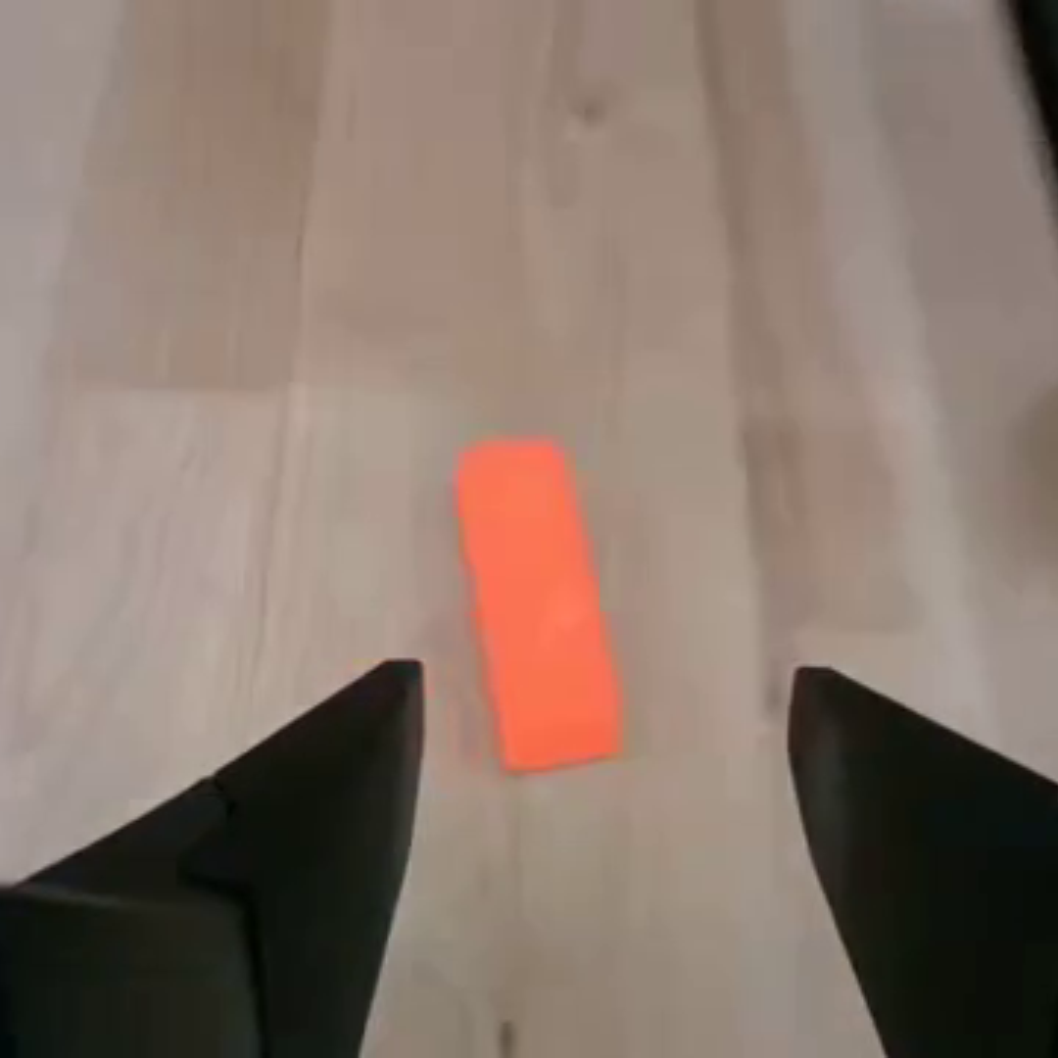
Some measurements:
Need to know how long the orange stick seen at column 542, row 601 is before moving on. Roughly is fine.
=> Based on the photo, the length of the orange stick seen at column 542, row 601 is estimated at 6 cm.
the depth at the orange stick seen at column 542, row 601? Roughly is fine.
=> The orange stick seen at column 542, row 601 sits 18 cm from the camera.
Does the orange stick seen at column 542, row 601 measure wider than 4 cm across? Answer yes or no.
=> no
